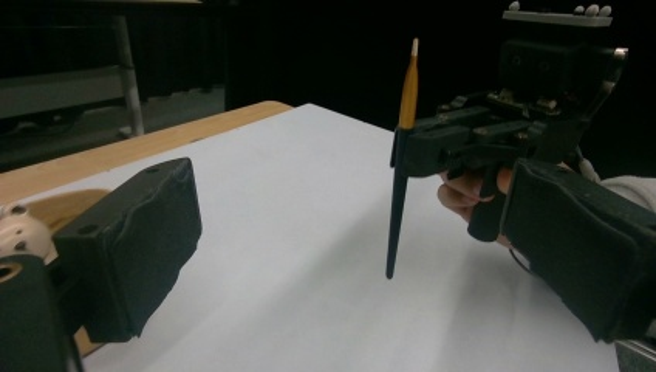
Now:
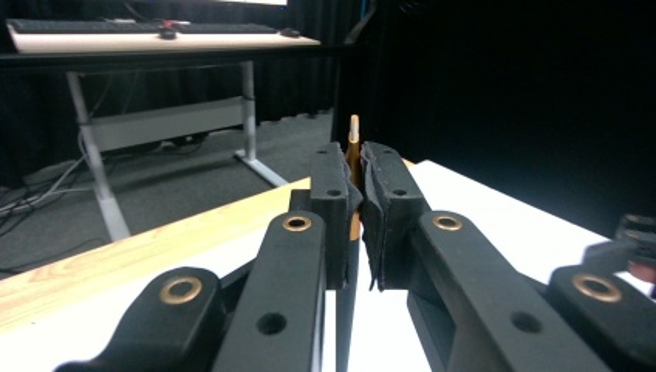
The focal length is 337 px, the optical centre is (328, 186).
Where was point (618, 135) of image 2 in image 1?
[470, 84]
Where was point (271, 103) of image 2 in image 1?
[158, 76]
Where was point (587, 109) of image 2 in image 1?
[447, 63]
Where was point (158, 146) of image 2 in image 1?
[14, 128]
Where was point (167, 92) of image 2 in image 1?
[16, 58]
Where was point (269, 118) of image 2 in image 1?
[158, 94]
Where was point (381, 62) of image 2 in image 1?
[269, 25]
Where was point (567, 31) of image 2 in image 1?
out of view
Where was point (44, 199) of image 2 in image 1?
out of view
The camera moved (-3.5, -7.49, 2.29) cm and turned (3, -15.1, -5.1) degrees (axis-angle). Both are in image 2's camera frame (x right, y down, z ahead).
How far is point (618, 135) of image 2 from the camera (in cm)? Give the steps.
Match in image 1: (470, 84)
Lens distortion: small
Without the rotation = (470, 84) rotated by (-3, 15.1, 5.1) degrees = (597, 107)
Disparity in y = 107 - 135 = -28 px
Pixels from centre = 107 - 186 = -79 px
Depth = (focal length * move down - pixels from centre * move ahead) / disparity = (337 * (-7.49) - (-79) * 2.29) / (-28) = (-2524.13 - (-180.91)) / (-28) = -2343.22 / (-28) = 83.7 cm
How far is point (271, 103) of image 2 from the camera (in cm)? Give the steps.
Match in image 1: (158, 76)
Lens distortion: small
Without the rotation = (158, 76) rotated by (-3, 15.1, 5.1) degrees = (268, 94)
Disparity in y = 94 - 103 = -9 px, too small to triangulate
Depth by eye: about 242.6 cm
